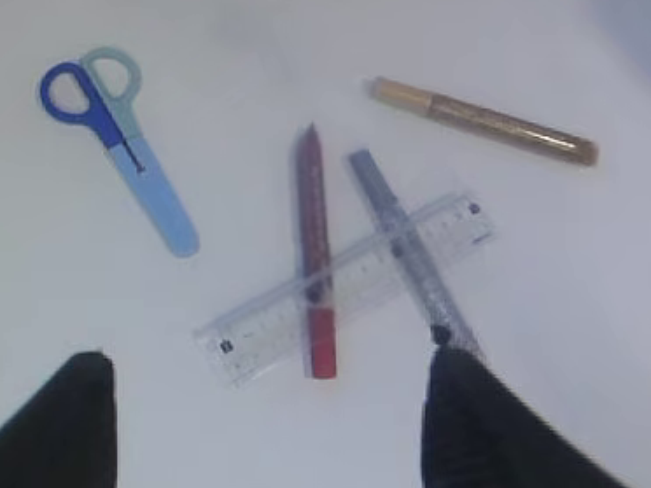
Which is the more faraway one, the spot at pixel (457, 373) or the spot at pixel (104, 69)?
Options: the spot at pixel (457, 373) | the spot at pixel (104, 69)
the spot at pixel (104, 69)
Assess if the spot at pixel (181, 389) is at a larger distance from the camera than the spot at pixel (650, 147).
Options: No | Yes
No
Let me know the depth of the spot at pixel (305, 7).
Options: 29.1 centimeters | 138.8 centimeters | 49.0 centimeters | 82.5 centimeters
49.0 centimeters
What's the camera depth reading for the spot at pixel (646, 480)?
Options: 45.1 centimeters | 80.9 centimeters | 25.2 centimeters
45.1 centimeters
